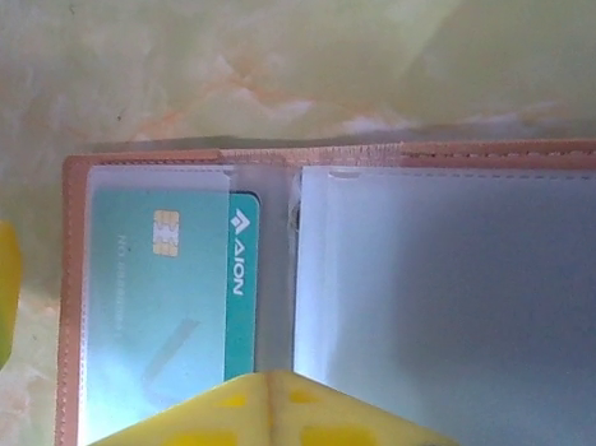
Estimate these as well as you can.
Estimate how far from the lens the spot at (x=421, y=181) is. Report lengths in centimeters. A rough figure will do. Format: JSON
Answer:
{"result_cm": 10}
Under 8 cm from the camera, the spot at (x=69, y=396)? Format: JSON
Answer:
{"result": false}
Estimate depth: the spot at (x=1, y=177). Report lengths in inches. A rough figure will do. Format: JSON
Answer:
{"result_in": 7}
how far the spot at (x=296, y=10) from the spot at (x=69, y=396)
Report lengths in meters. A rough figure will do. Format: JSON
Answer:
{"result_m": 0.13}
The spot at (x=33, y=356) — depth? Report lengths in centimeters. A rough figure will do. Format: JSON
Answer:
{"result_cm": 16}
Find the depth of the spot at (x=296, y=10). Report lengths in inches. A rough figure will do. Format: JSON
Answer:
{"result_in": 4}
